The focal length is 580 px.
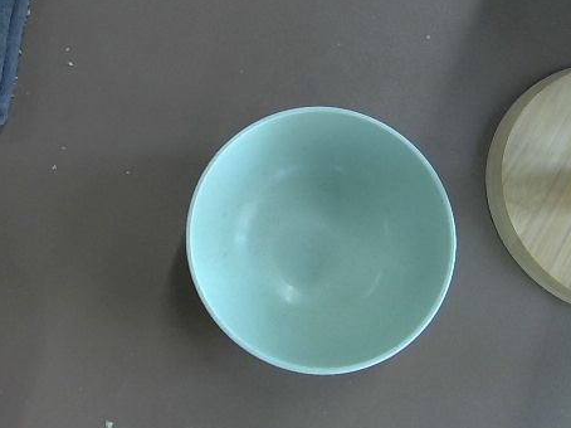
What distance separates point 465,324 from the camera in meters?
0.347

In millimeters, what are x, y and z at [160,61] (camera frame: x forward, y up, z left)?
(363, 98, 80)

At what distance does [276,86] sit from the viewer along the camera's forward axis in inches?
14.31

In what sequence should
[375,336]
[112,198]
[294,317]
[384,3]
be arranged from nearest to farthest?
[375,336] → [294,317] → [112,198] → [384,3]

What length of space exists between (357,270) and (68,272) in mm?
171

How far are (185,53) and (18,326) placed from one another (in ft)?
0.643

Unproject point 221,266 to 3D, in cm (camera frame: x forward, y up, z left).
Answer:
(31.5, -2.8, 3.5)

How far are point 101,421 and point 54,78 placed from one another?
21.1 cm

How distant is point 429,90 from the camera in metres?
0.366

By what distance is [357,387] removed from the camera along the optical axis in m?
0.340

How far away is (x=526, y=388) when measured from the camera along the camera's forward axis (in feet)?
1.125

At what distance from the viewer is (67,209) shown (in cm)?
34.8

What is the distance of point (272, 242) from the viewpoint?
13.38 inches

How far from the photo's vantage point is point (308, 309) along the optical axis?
334 millimetres

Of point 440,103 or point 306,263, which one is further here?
point 440,103

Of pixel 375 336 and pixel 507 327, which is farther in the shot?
pixel 507 327

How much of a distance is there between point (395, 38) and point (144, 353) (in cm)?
24.7

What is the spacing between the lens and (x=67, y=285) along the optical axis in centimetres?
34.1

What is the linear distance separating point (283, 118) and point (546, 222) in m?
0.165

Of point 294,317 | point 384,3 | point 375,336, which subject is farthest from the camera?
point 384,3

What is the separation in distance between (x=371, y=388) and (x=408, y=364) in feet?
0.082

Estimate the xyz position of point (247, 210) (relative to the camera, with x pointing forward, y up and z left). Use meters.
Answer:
(0.333, 0.002, 0.022)

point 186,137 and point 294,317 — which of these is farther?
point 186,137
